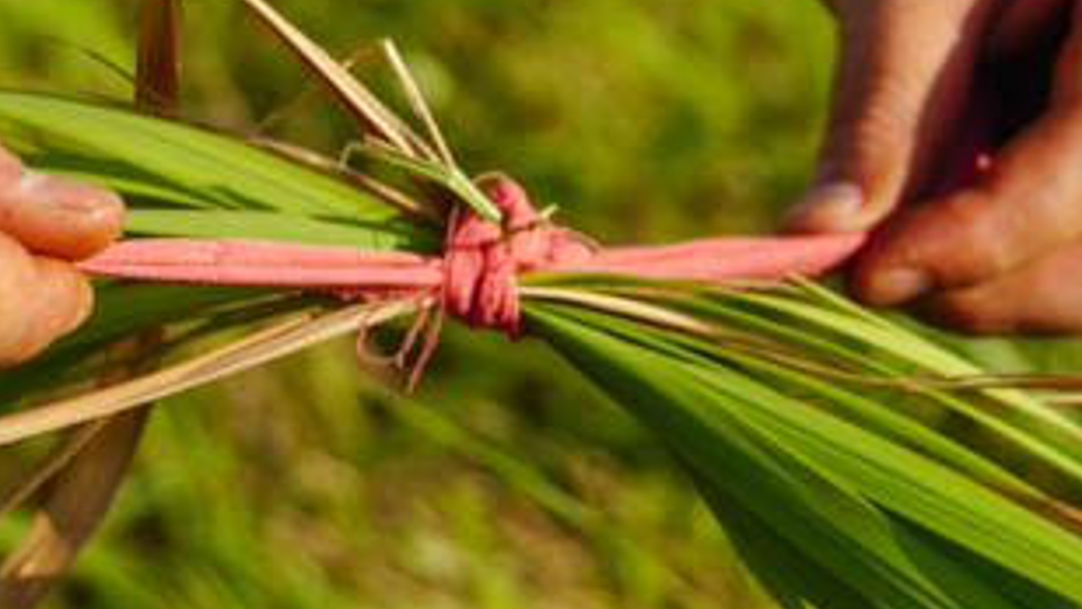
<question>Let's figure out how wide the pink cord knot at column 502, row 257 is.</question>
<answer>17 mm.</answer>
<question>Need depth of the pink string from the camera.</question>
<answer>489 mm.</answer>
